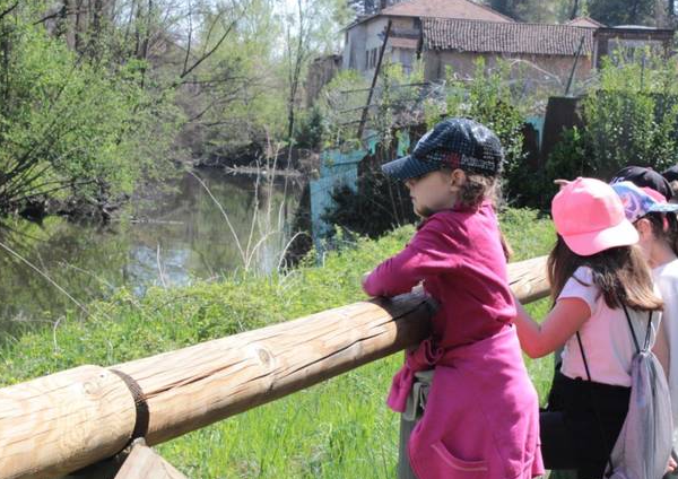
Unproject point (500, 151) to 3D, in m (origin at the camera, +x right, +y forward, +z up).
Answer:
(0.47, 2.51, 0.26)

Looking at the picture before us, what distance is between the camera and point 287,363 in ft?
6.86

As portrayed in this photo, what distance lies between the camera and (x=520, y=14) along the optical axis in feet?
255

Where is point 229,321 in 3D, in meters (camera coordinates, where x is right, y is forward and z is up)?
(-0.93, 7.38, -0.70)

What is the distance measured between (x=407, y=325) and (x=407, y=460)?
40cm

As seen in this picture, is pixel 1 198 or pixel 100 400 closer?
pixel 100 400

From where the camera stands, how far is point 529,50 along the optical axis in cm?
4973

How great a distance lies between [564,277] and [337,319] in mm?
1127

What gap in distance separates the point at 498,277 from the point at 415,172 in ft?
1.26

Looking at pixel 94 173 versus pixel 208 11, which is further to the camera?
pixel 208 11

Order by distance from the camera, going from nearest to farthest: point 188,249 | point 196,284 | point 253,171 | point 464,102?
point 196,284
point 464,102
point 188,249
point 253,171

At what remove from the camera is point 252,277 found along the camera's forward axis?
9211 millimetres

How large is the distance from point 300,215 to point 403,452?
20460 millimetres

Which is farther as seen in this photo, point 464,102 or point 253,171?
point 253,171

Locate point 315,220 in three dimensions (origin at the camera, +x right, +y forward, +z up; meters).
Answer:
(-0.56, 20.94, 0.45)

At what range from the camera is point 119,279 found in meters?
19.6

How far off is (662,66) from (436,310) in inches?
663

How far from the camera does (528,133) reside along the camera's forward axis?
61.2ft

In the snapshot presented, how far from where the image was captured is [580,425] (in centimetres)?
303

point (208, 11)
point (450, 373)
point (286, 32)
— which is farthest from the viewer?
point (286, 32)

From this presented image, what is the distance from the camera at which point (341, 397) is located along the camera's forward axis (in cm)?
481

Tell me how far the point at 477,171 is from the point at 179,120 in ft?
93.5

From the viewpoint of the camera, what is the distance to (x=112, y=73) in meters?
28.4
